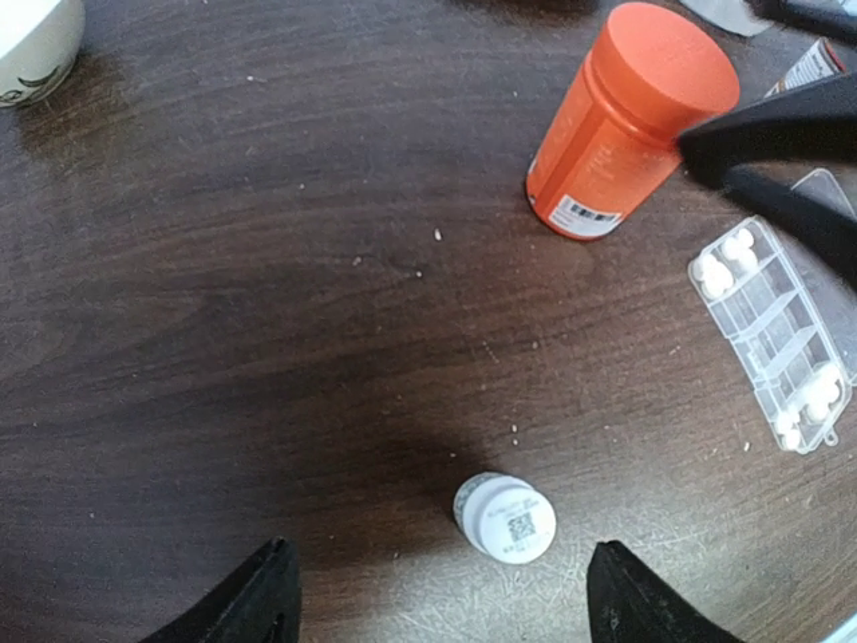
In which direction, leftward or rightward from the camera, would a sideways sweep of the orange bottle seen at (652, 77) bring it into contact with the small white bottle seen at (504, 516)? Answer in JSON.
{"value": "leftward"}
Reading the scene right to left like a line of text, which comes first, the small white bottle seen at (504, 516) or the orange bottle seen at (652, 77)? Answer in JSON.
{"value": "the orange bottle"}
